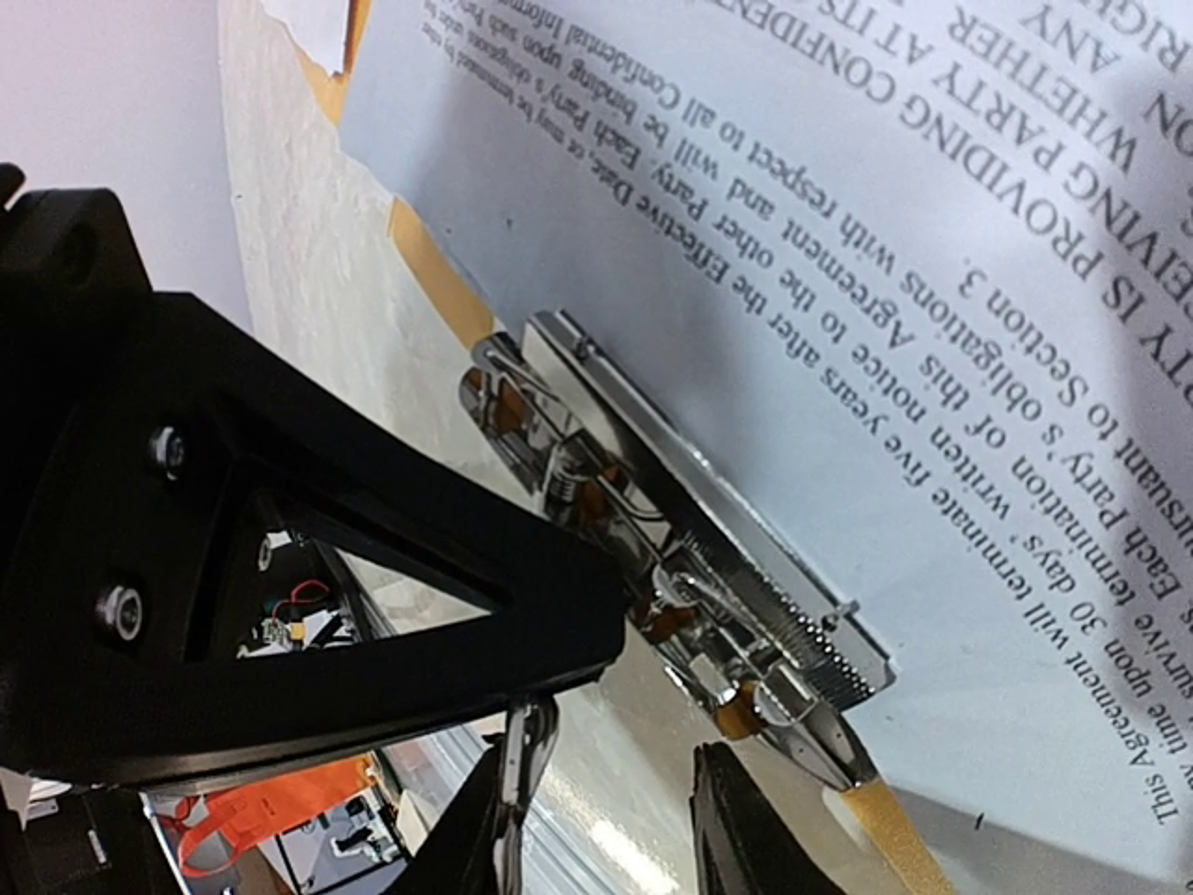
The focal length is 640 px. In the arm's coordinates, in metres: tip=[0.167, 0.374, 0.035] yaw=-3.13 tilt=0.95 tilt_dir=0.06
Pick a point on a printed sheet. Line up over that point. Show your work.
Printed sheet: at (895, 243)
Where the gripper would land: (709, 708)
Gap right in the picture ~ 0.019 m
Gap up in the picture ~ 0.081 m
Picture right, in the arm's axes = (cos(yaw), sin(yaw)) = (cos(-3.13), sin(-3.13)) = (-1.000, -0.012)
Picture up, in the arm's axes = (-sin(yaw), cos(yaw)) = (0.012, -1.000)
Move = gap right * picture right + gap up * picture up = 0.019 * (-1.000, -0.012) + 0.081 * (0.012, -1.000) = (-0.018, -0.081) m
Goal = tip + move = (0.167, 0.374) + (-0.018, -0.081) = (0.149, 0.293) m
Length of the move = sqrt((-0.018)**2 + (-0.081)**2) = 0.083 m
Lined up to begin with (within 0.02 m)? 0.083 >= 0.02, so no
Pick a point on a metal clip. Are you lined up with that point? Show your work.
Metal clip: at (671, 560)
Where the gripper would land: (709, 708)
Gap right in the picture ~ -0.005 m
Gap up in the picture ~ 0.035 m
Picture right, in the arm's axes = (cos(yaw), sin(yaw)) = (cos(-3.13), sin(-3.13)) = (-1.000, -0.012)
Picture up, in the arm's axes = (-sin(yaw), cos(yaw)) = (0.012, -1.000)
Move = gap right * picture right + gap up * picture up = -0.005 * (-1.000, -0.012) + 0.035 * (0.012, -1.000) = (0.005, -0.035) m
Goal = tip + move = (0.167, 0.374) + (0.005, -0.035) = (0.172, 0.339) m
Length of the move = sqrt(0.005**2 + (-0.035)**2) = 0.035 m
Lined up (within 0.02 m)? 0.035 >= 0.02, so no
